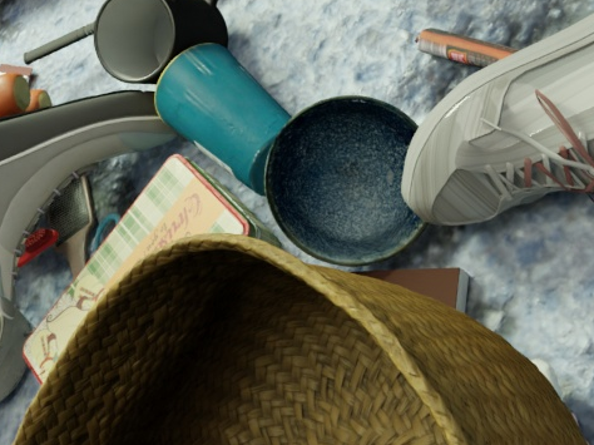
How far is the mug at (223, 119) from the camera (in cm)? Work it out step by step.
Edges: (189, 47), (261, 193)
Real size ≈ 12.5 cm
Size in the image = √((261 − 189)² + (193 − 47)²) = 163 px
Focal length ≈ 1150 px
Depth = focal length × real size ÷ size in the image = 1150 × 12.5 ÷ 163 = 88.2 cm
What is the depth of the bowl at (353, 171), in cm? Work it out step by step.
Edges: (348, 95), (348, 267)
Real size ≈ 11.7 cm
Size in the image = 267 − 95 = 172 px
Depth = focal length × real size ÷ size in the image = 1150 × 11.7 ÷ 172 = 78.2 cm
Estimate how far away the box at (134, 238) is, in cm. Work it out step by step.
Edges: (24, 358), (259, 221)
Real size ≈ 20.5 cm
Size in the image = √((259 − 24)² + (358 − 221)²) = 272 px
Depth = focal length × real size ÷ size in the image = 1150 × 20.5 ÷ 272 = 86.7 cm
